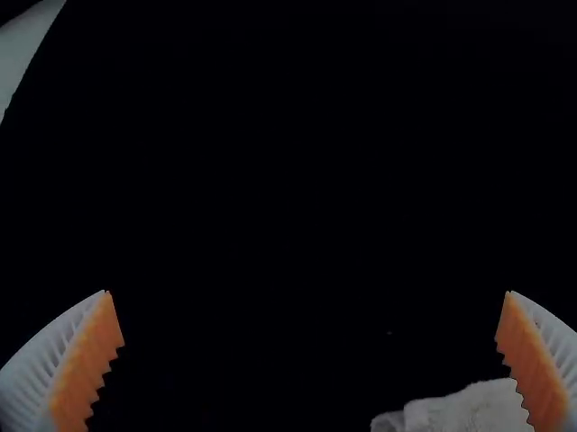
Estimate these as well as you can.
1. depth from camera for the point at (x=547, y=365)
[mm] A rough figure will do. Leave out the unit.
94
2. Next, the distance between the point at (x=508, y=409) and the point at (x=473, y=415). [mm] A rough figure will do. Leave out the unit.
27
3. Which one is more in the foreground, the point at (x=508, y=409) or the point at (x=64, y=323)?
point at (x=64, y=323)
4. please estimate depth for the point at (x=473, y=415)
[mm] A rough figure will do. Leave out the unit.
251
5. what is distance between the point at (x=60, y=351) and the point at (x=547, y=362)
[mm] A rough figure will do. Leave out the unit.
108
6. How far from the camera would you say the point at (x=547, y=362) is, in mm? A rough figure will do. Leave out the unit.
94
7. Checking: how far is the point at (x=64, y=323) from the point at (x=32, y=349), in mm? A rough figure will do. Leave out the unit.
12
